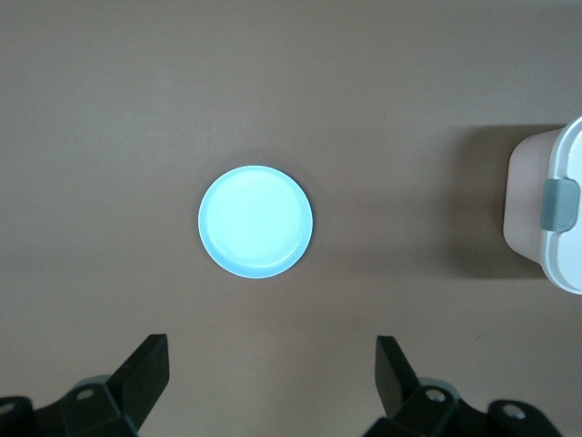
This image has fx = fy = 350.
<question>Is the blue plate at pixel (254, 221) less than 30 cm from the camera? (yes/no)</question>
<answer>No</answer>
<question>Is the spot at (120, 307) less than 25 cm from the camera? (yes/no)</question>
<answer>No</answer>
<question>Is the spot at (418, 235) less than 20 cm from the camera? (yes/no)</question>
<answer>No</answer>
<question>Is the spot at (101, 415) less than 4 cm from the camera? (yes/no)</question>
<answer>No</answer>
